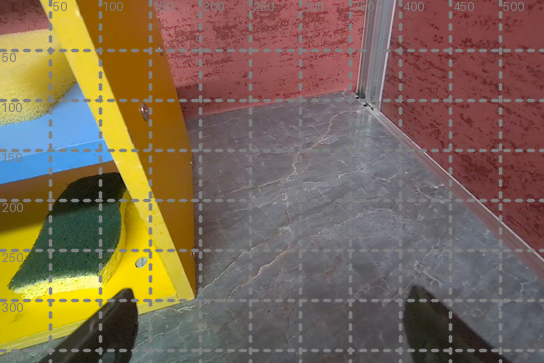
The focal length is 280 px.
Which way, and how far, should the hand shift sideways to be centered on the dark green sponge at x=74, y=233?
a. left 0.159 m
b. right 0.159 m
a. left 0.159 m
